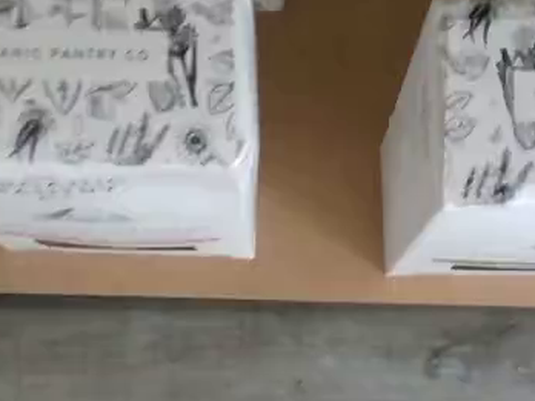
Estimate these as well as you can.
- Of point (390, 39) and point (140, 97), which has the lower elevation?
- point (390, 39)
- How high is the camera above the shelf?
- around 44.8 centimetres
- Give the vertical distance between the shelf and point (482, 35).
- around 18.8 centimetres
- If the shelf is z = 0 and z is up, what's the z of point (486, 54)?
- around 18.8 centimetres
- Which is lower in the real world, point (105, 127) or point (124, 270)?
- point (124, 270)
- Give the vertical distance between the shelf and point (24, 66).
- around 18.5 centimetres
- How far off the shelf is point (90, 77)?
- around 18.6 centimetres
